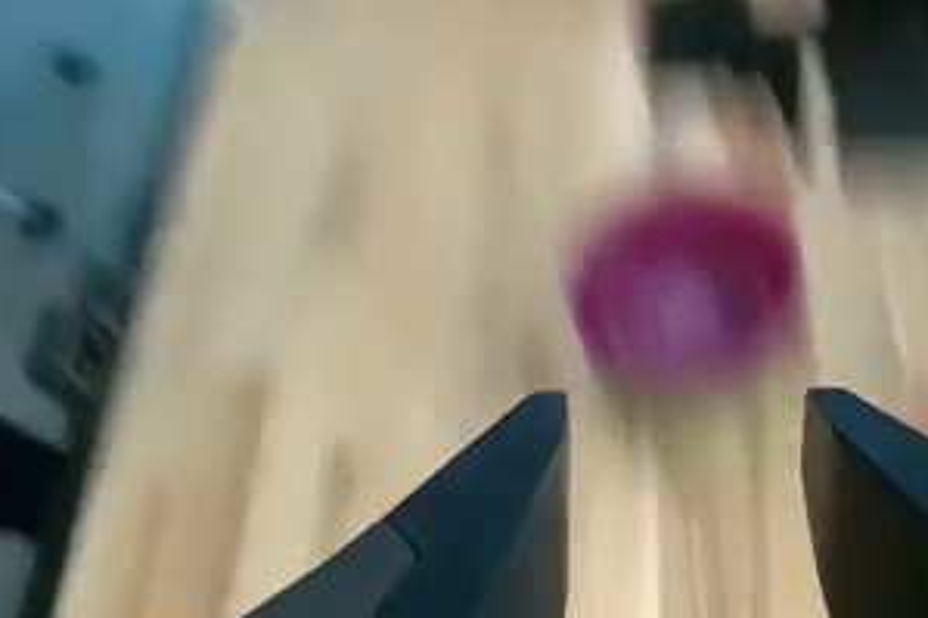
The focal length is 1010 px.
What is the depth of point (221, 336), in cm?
60.6
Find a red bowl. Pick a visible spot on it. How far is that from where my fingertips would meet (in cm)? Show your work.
Where the fingertips would meet: at (700, 429), depth: about 10.9 cm
Red bowl: at (690, 271), depth: about 55.1 cm
Ahead = object depth - fingertip depth = 55.1 - 10.9 = 44.2 cm
Right of the fingertips: about 3.7 cm
Down from the fingertips: about -1.1 cm
Distance = sqrt(ahead^2 + right^2 + down^2) = sqrt(44.2^2 + 3.7^2 + (-1.1)^2) = 44.4 cm
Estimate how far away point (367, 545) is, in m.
0.070
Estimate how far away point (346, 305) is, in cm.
60.7
